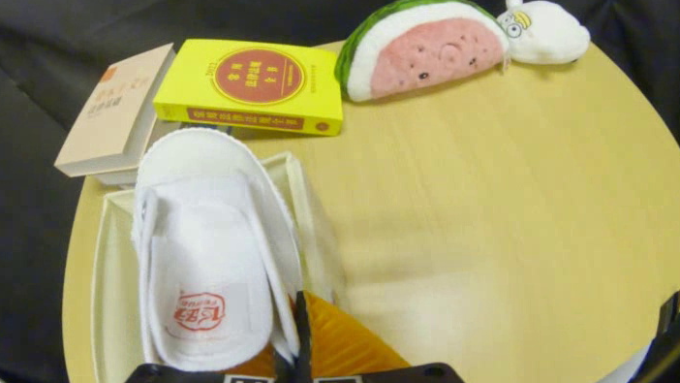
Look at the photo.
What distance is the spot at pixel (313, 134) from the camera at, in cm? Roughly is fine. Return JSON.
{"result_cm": 35}
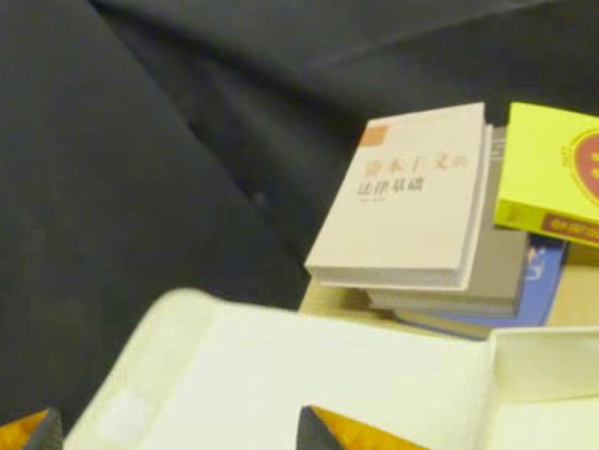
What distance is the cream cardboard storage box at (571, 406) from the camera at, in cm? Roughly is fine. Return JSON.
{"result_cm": 39}
